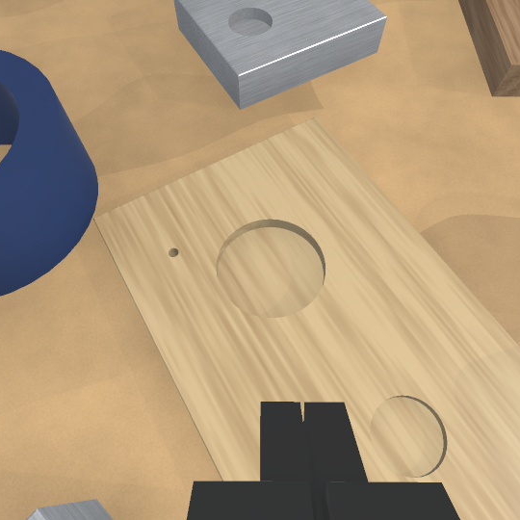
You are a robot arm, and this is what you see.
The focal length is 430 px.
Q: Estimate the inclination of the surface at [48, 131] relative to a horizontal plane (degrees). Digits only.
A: 0
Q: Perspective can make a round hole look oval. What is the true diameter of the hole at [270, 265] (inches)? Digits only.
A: 1.9
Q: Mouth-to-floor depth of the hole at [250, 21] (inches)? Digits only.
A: 0.3
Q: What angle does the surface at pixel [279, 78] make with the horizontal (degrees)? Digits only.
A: 90
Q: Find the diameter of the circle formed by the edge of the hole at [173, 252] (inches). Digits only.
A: 0.2
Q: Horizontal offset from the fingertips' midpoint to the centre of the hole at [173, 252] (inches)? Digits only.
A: 3.6
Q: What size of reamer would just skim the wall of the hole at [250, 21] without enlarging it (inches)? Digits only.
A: 1.0
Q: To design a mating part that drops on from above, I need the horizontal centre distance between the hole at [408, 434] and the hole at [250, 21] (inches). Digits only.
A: 8.8
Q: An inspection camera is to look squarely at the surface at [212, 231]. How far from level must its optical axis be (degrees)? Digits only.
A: 90
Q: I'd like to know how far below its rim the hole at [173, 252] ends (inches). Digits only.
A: 0.3
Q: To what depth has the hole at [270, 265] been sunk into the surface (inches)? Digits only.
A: 0.3
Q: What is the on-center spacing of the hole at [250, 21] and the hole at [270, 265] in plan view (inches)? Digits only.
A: 5.8
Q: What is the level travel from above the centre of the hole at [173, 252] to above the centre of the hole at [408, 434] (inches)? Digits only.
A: 4.7
